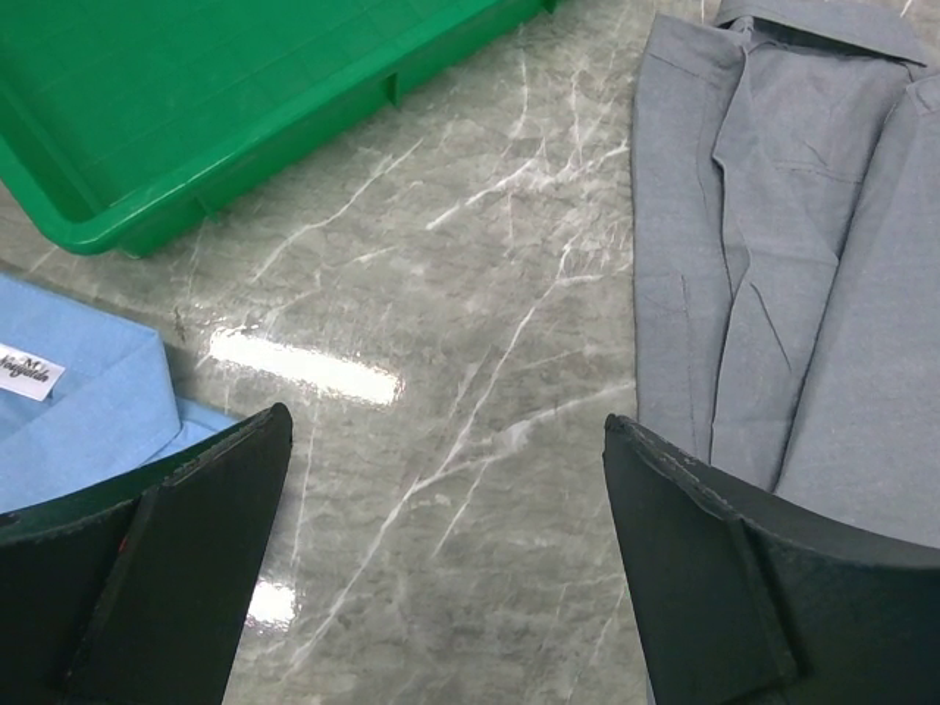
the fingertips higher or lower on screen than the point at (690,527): Higher.
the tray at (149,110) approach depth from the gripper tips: 229 mm.
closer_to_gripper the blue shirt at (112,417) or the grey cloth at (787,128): The blue shirt.
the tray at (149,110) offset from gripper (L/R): Left by 178 mm.
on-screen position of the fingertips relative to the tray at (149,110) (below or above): Below.
